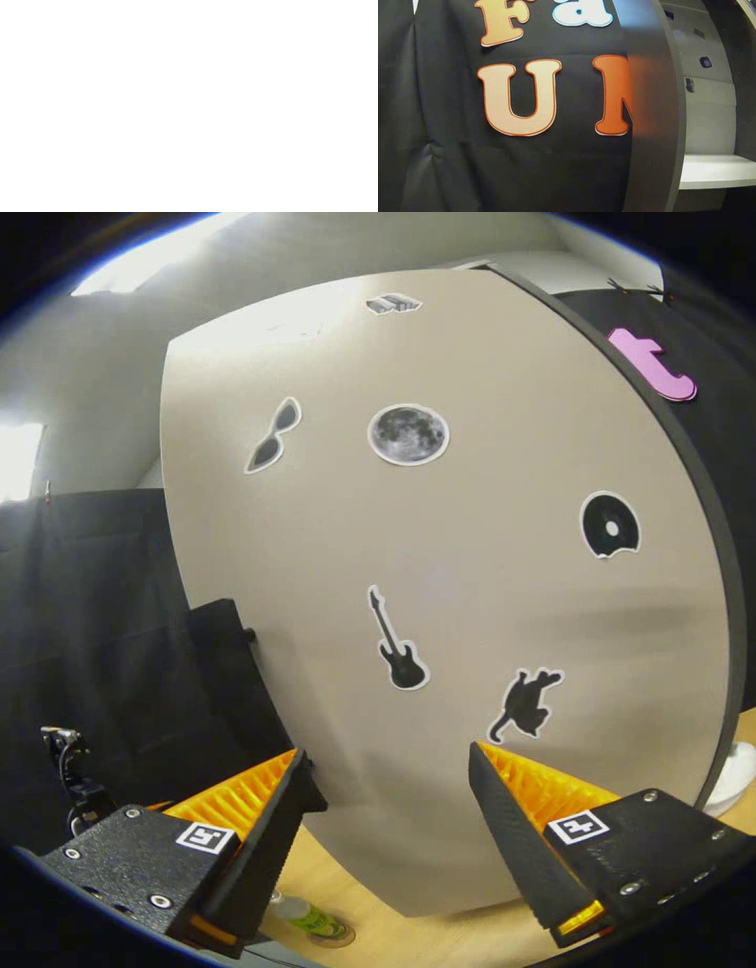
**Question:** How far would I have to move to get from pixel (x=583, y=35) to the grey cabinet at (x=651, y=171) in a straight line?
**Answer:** 56.8 cm

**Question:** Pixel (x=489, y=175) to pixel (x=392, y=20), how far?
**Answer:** 84.6 cm

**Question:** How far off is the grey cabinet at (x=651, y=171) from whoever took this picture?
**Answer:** 43.2 cm

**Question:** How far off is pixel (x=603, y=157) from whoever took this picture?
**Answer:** 75.2 cm

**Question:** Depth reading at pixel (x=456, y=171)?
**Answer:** 76.6 cm

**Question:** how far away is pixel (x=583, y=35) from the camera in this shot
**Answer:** 78.4 cm

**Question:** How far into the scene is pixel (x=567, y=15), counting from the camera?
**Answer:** 79.9 cm

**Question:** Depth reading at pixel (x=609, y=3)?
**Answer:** 79.6 cm

